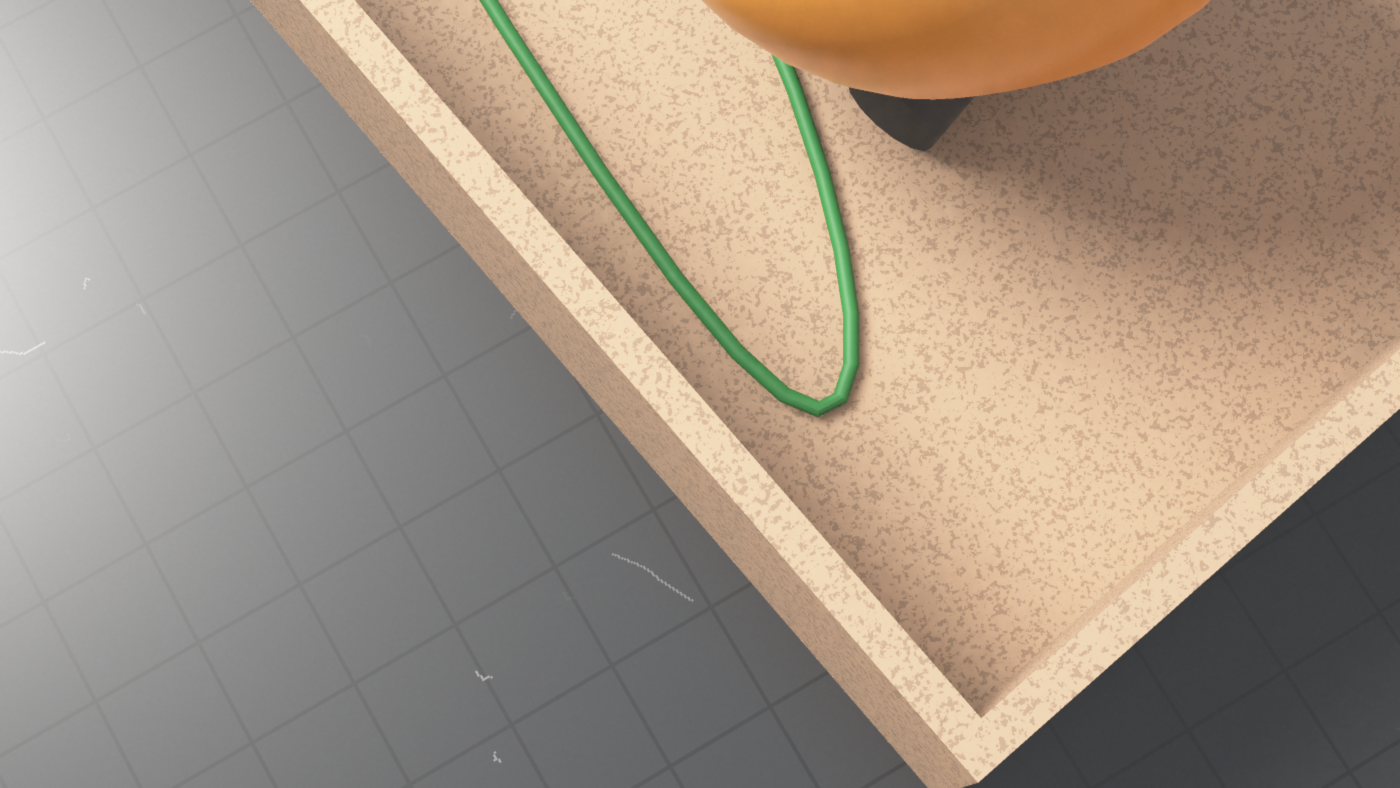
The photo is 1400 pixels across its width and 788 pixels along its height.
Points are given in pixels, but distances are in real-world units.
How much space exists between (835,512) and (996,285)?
6.6 cm

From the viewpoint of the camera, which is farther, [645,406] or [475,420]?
[475,420]

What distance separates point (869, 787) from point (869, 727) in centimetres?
1.3

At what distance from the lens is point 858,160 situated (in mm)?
493

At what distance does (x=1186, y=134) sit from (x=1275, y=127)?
0.021 metres

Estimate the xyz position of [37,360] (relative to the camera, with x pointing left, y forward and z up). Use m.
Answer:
(0.154, 0.486, 0.008)

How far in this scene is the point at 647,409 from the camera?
41.5 centimetres

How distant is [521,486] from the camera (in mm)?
479

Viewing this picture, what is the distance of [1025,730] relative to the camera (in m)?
0.393

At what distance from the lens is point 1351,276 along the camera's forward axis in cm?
48.7

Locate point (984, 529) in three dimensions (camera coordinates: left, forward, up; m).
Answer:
(-0.064, 0.474, -0.031)

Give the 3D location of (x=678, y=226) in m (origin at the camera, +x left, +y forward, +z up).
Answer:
(0.005, 0.490, 0.039)

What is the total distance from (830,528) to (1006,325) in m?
0.063

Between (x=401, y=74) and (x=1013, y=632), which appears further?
(x=1013, y=632)

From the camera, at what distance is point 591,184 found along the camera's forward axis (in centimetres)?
49.2

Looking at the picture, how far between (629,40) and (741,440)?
101 millimetres

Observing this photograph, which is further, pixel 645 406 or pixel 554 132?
pixel 554 132

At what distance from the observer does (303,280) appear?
49.0 centimetres

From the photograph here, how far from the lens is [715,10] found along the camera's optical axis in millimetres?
417

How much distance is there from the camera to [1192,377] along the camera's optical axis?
48.1cm

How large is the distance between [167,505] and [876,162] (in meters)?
0.183
